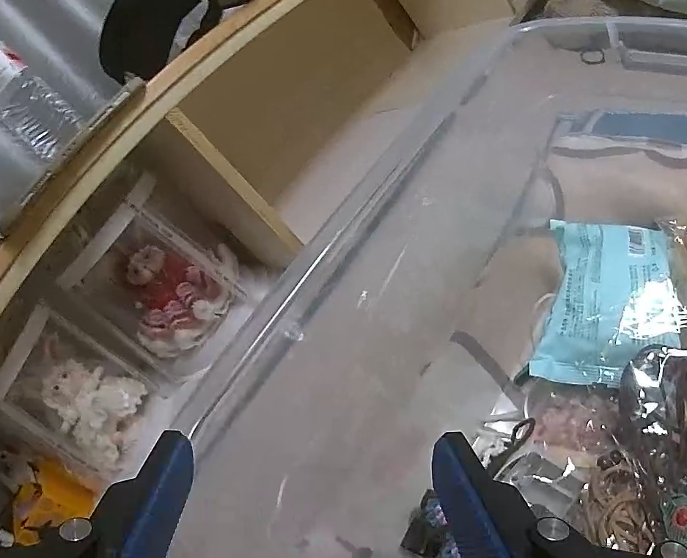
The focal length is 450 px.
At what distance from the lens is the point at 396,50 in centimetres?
91.0

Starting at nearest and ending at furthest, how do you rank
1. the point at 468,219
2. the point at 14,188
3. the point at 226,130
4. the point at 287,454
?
the point at 287,454
the point at 468,219
the point at 14,188
the point at 226,130

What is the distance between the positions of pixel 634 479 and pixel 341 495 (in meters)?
0.218

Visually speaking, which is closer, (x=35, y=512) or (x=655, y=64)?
(x=655, y=64)

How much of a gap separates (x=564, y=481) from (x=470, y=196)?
1.182 feet

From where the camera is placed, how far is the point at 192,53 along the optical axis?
394 millimetres

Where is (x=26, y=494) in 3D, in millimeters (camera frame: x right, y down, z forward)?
(-406, 269, 427)

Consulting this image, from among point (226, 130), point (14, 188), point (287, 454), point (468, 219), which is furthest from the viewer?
point (226, 130)

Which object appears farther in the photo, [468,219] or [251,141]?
[251,141]

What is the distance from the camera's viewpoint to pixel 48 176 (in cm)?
31.3

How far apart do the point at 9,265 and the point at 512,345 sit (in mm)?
428

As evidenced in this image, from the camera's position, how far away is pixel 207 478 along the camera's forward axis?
43.9 centimetres

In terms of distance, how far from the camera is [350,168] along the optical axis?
0.672 metres

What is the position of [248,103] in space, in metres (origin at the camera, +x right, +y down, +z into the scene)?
(-0.153, -0.295, 0.704)

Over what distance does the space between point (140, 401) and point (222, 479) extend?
0.156 metres

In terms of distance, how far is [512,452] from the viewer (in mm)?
231

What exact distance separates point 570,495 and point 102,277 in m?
0.515

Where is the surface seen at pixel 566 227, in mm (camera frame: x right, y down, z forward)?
(169, -42, 314)

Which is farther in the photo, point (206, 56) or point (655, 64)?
point (206, 56)

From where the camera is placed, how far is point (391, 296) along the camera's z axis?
467mm

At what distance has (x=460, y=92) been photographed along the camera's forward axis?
246 millimetres

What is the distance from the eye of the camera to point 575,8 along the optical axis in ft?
1.835

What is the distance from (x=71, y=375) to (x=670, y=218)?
0.646m
